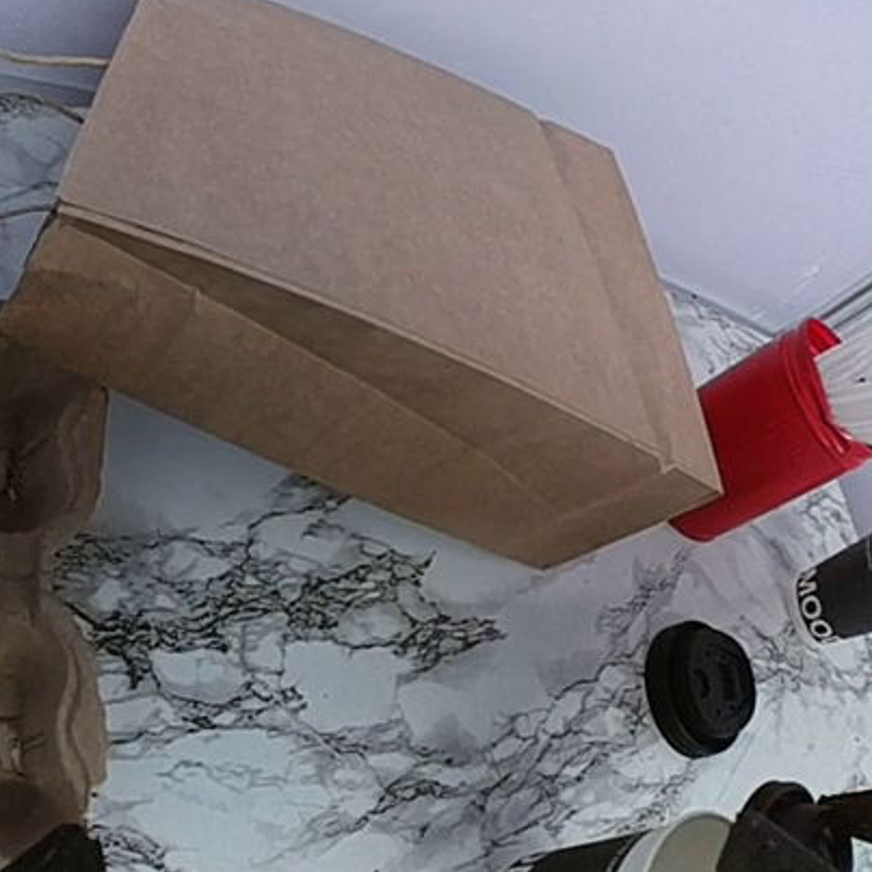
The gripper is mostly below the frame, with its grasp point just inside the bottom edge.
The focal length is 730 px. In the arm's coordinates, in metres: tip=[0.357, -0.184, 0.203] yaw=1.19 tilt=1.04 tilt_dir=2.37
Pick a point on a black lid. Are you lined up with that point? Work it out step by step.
Black lid: pixel (699, 680)
Going straight down, the gripper lands at: (129, 843)
Offset right in the picture: about 0.322 m
Offset up in the picture: about 0.092 m
Picture right, in the arm's axes = (cos(yaw), sin(yaw)) = (cos(1.19), sin(1.19)) = (0.372, 0.928)
Picture up, in the arm's axes = (-sin(yaw), cos(yaw)) = (-0.928, 0.372)
Move = offset right * picture right + offset up * picture up = 0.322 * (0.372, 0.928) + 0.092 * (-0.928, 0.372) = (0.034, 0.333) m
Target = tip + move = (0.357, -0.184) + (0.034, 0.333) = (0.391, 0.149) m
Length of the move = sqrt(0.034^2 + 0.333^2) = 0.335 m
Lined up (within 0.02 m)? 0.335 >= 0.02, so no
